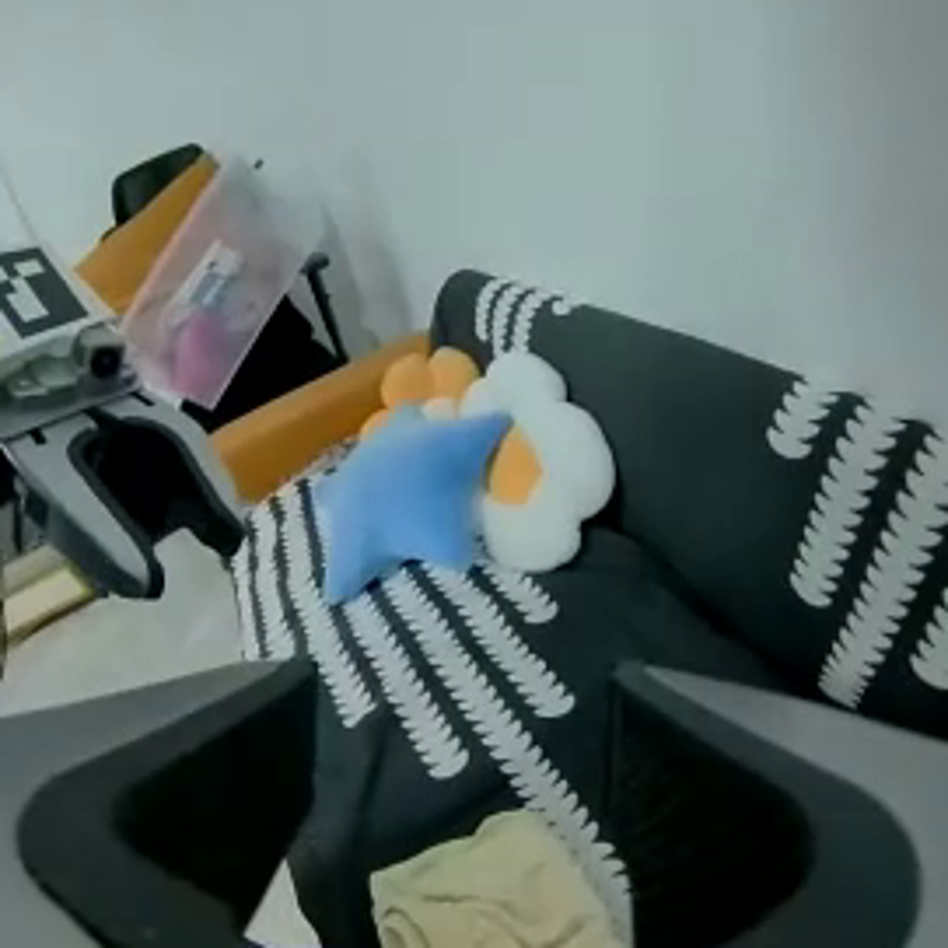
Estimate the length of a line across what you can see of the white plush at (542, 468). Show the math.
Real span ≈ 31.1 cm
Endpoints: (521, 352), (561, 566)
Apparent span = √((561 - 521)² + (566 - 352)²) = 218 px
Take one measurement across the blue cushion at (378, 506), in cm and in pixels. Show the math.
Real span ≈ 24.2 cm
Endpoints: (320, 511), (477, 498)
Apparent span = √((477 - 320)² + (511 - 498)²) = 158 px
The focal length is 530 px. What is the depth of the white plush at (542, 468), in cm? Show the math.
Distance from the camera = focal length × real span / apparent span = 530 × 31.1 / 218 = 75.6 cm
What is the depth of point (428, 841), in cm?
46.1
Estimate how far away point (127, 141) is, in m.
1.340
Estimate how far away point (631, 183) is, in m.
0.557
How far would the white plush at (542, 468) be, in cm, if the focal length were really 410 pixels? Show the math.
Distance from the camera = focal length × real span / apparent span = 410 × 31.1 / 218 = 58.5 cm
